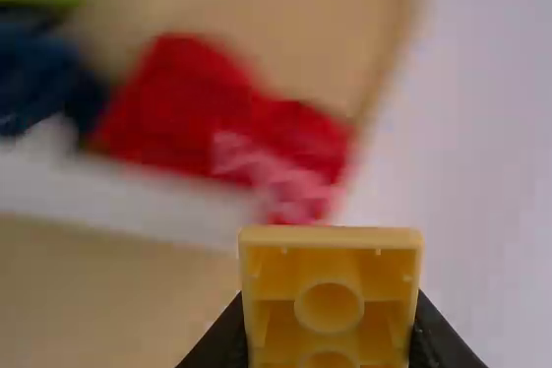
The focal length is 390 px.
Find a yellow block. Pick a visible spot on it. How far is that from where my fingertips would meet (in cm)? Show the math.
Where the fingertips would meet: at (325, 307), depth ≈ 9.5 cm
Yellow block: at (332, 312), depth ≈ 7.7 cm
Ahead = object depth - fingertip depth = 7.7 - 9.5 = -1.8 cm
Right of the fingertips ≈ 0.1 cm
Down from the fingertips ≈ -0.5 cm
Total distance = √(ahead² + right² + down²) = √((-1.8)² + 0.1² + (-0.5)²) = 1.9 cm
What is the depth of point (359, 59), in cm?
18.8
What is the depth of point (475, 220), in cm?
22.2
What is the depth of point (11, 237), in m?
0.144
